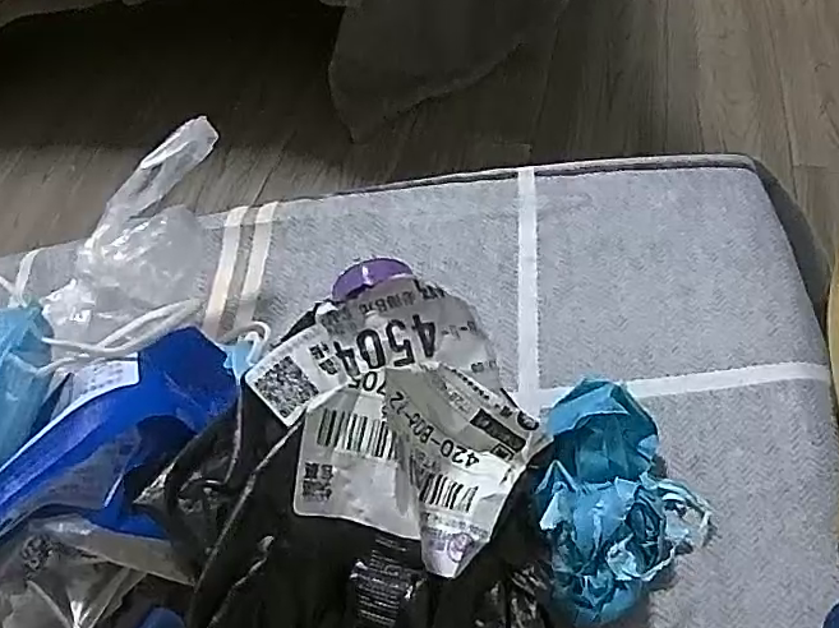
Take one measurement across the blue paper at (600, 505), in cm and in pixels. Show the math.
Actual size ≈ 5.9 cm
Edge pixels: (548, 423), (650, 584)
Apparent size = √((650 - 548)² + (584 - 423)²) = 191 px
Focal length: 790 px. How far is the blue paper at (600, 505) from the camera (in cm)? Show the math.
Distance = focal length · actual size / apparent size = 790 · 5.9 / 191 = 24.4 cm
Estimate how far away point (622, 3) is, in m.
0.81
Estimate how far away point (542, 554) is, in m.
0.21
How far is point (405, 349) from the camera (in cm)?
21.8
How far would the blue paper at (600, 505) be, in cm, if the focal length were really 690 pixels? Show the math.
Distance = focal length · actual size / apparent size = 690 · 5.9 / 191 = 21.3 cm
